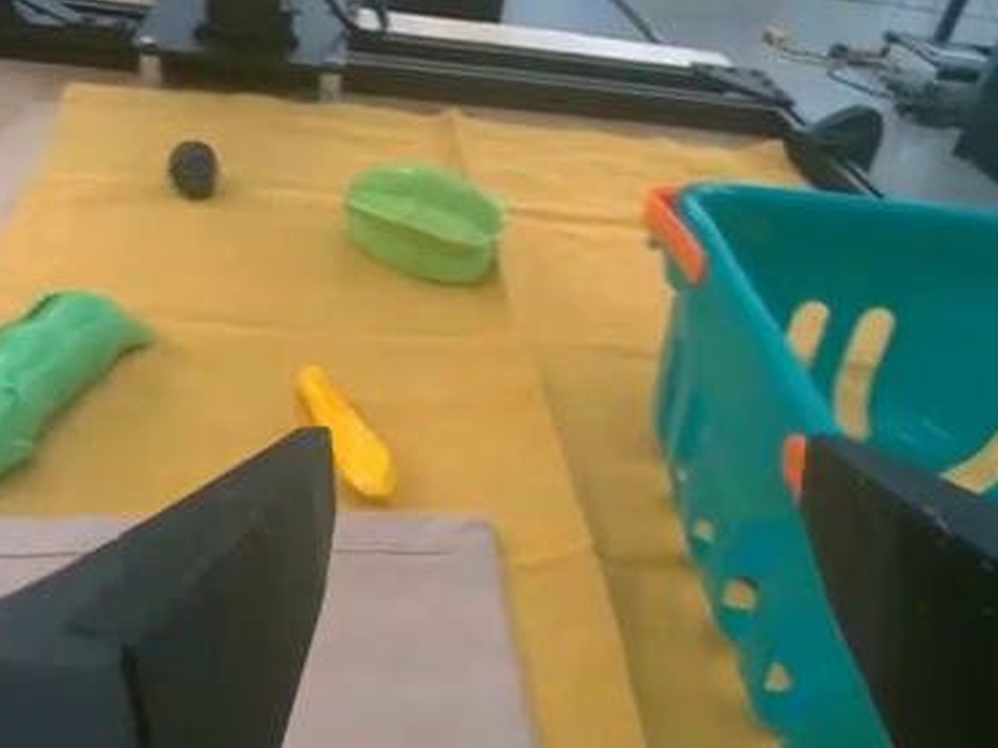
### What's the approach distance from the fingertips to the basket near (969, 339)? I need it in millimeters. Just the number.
206

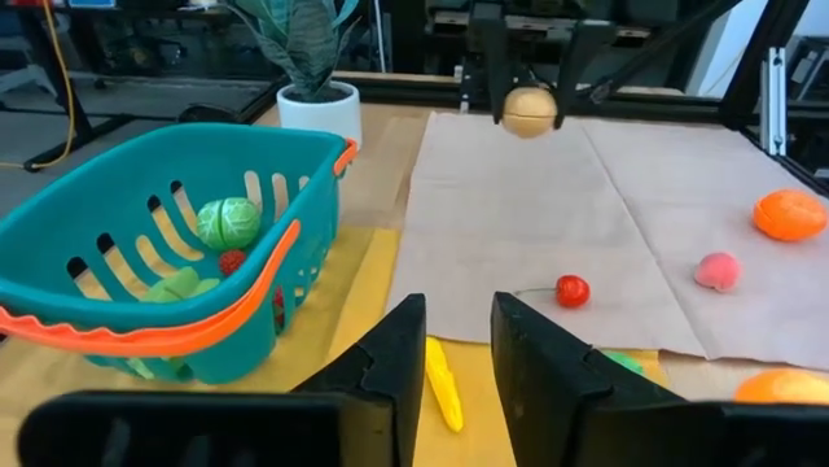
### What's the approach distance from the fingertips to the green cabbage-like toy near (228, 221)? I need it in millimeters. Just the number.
233

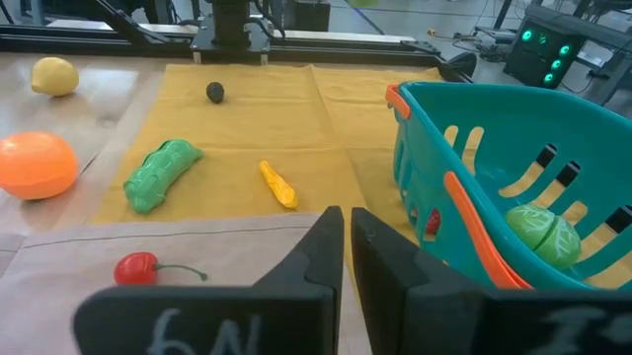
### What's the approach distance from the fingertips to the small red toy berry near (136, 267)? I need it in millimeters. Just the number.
72

